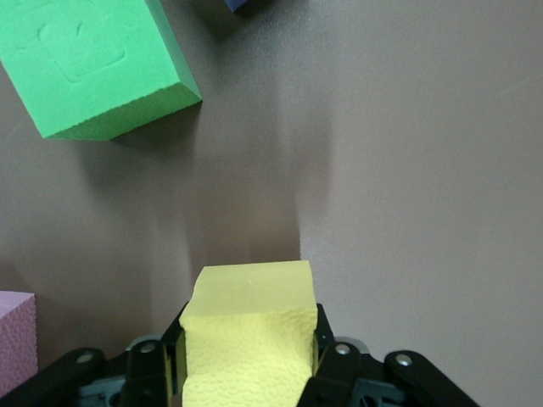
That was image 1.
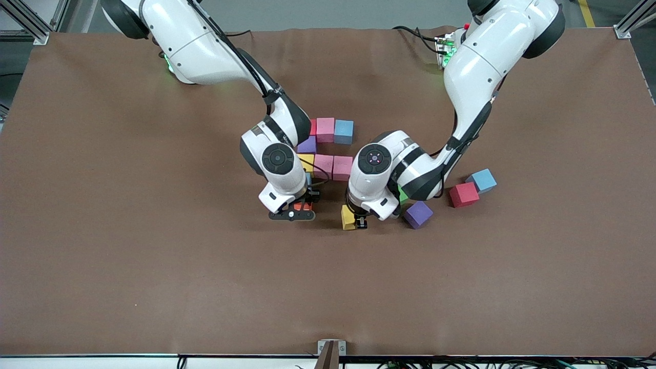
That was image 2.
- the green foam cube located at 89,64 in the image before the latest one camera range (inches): 4.9
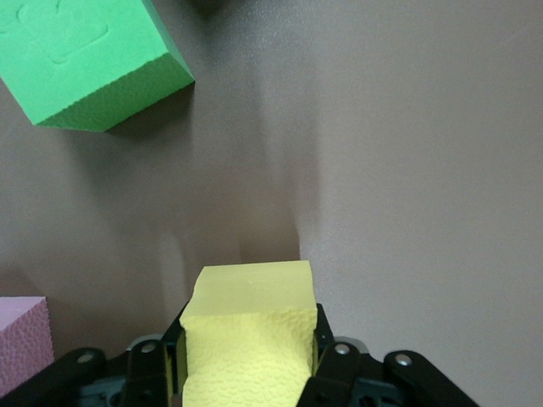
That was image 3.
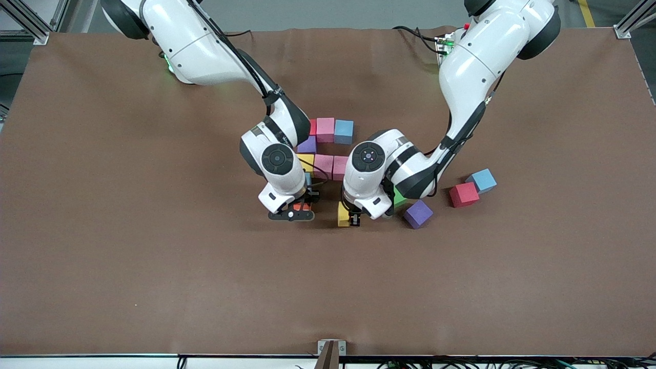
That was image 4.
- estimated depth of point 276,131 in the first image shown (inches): 7.6
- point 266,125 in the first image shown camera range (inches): 7.5
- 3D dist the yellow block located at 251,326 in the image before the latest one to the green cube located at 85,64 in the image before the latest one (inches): 4.6
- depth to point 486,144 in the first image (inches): 8.0
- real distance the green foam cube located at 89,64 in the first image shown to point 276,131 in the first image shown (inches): 3.9
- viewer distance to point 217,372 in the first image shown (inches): 4.9
